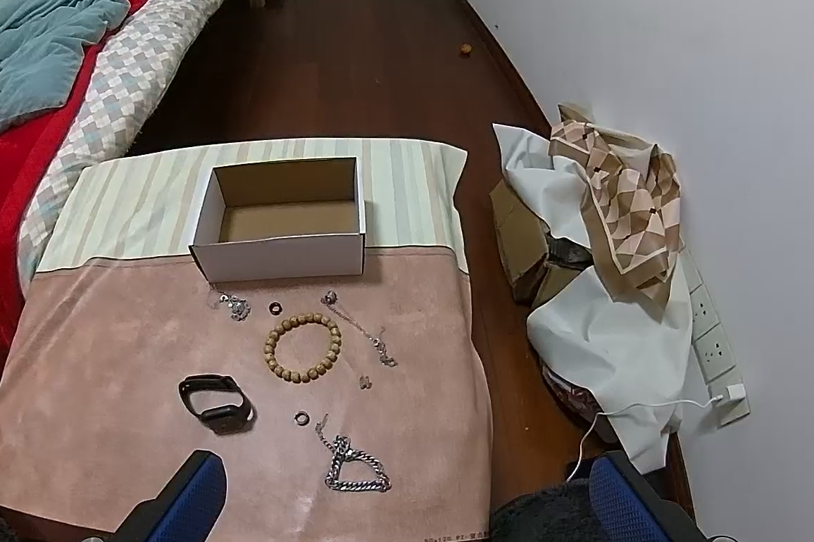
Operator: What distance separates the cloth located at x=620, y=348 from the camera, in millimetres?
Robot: It's roughly 774 millimetres from the lens.
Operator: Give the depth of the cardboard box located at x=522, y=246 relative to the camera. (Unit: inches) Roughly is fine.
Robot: Around 36 inches.
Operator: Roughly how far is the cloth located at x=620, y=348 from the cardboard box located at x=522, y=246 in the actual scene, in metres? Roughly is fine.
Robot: Just about 0.31 metres.
